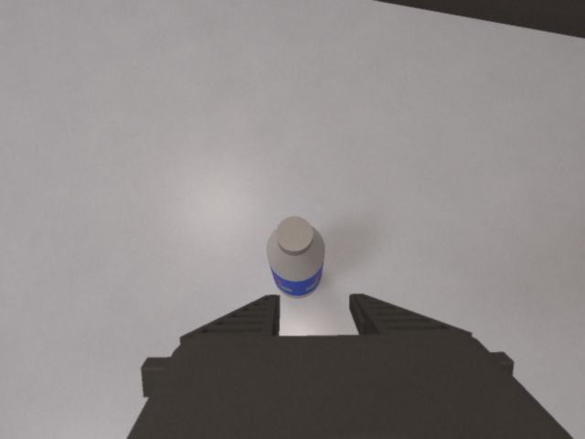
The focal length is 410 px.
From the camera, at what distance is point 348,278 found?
45.0 cm

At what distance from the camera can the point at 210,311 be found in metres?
0.44

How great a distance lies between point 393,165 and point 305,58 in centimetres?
20.2

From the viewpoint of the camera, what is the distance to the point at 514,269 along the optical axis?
1.471 ft

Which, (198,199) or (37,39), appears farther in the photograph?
(37,39)

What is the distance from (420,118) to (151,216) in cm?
36.0

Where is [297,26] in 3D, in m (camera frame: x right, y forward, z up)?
(0.007, 0.591, 0.279)

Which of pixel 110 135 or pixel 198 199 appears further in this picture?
pixel 110 135

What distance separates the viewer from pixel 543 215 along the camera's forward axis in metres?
0.47

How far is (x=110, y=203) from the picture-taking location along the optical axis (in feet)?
1.62

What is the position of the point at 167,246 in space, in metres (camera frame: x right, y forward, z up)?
(-0.144, 0.471, -0.031)

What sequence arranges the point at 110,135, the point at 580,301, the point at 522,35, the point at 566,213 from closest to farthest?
1. the point at 580,301
2. the point at 566,213
3. the point at 110,135
4. the point at 522,35

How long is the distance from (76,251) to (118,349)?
128mm

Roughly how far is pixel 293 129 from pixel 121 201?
232 millimetres

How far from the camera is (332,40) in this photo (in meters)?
0.58

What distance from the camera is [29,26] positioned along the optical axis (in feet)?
1.99

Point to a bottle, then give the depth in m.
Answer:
(296, 257), 0.340 m

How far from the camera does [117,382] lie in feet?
1.37
